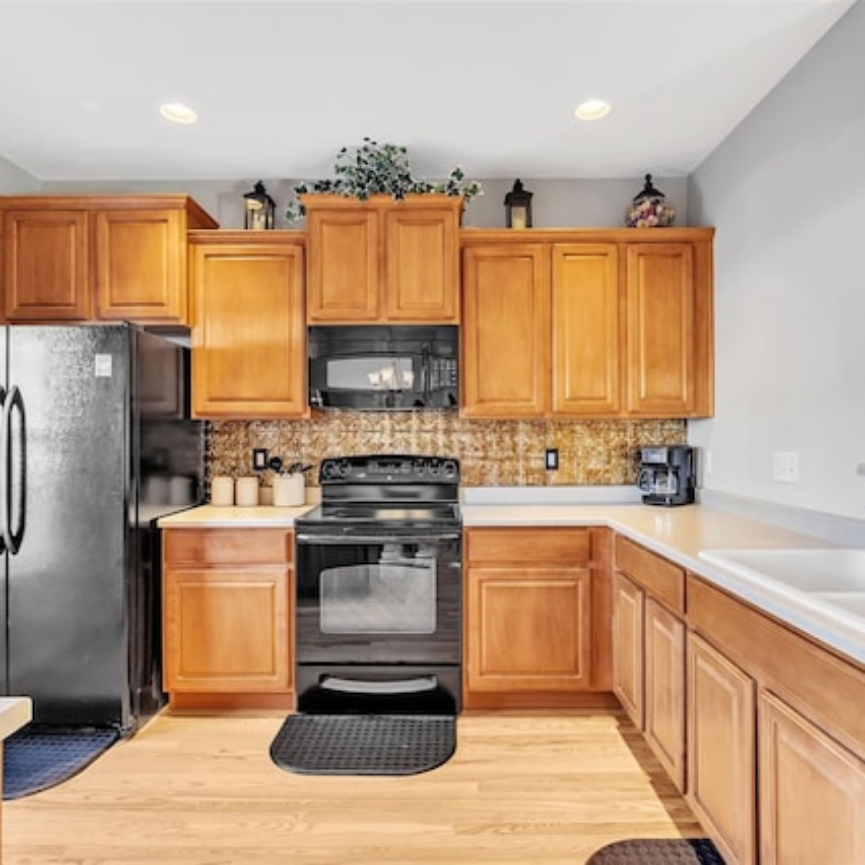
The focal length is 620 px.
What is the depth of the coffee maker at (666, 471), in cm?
309.4
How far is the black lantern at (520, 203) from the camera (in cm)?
314.5
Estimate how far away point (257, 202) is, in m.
3.146
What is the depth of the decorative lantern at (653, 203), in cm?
309.4
